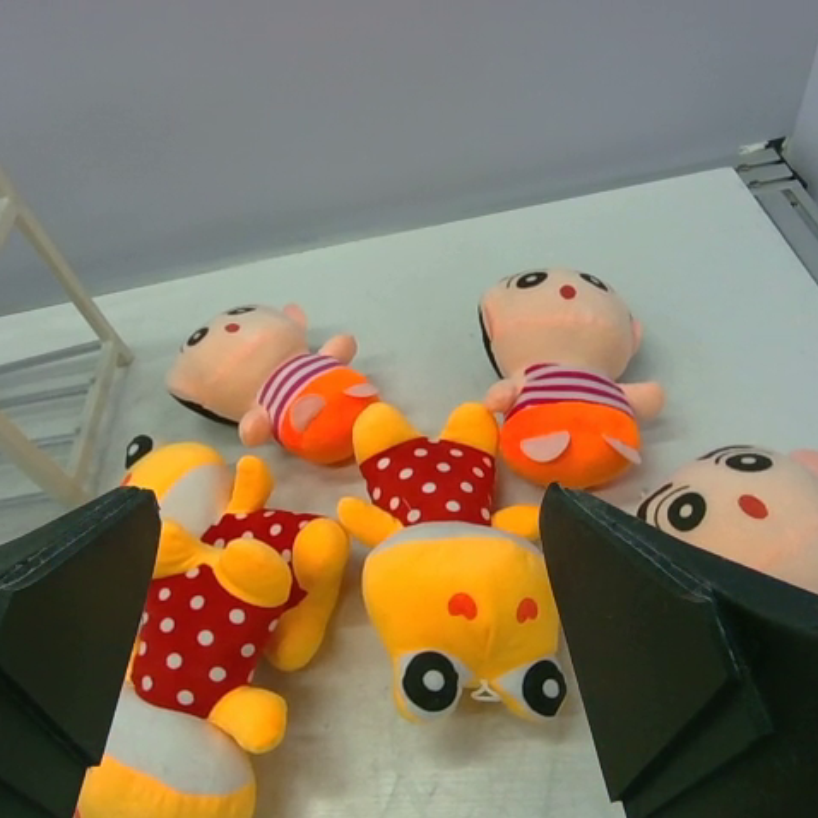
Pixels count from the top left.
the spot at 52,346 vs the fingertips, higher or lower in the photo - Higher.
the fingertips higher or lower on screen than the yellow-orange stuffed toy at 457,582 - Higher.
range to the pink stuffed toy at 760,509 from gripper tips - 0.272 m.
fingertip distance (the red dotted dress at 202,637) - 0.244 m.
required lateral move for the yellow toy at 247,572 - Left.
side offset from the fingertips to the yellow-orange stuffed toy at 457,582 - 0.059 m to the right.
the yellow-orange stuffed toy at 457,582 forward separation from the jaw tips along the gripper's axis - 0.074 m.
